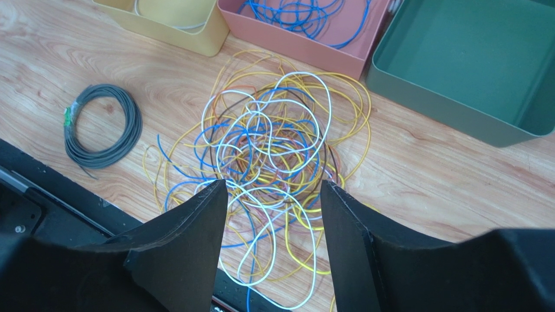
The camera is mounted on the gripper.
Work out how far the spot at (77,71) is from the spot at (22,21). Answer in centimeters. about 15.5 cm
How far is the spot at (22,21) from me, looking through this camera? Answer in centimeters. about 46.7 cm
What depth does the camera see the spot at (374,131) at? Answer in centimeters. about 34.3 cm
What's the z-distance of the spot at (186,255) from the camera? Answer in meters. about 0.083 m
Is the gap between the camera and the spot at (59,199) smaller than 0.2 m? nope
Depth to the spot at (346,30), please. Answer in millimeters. about 372 mm
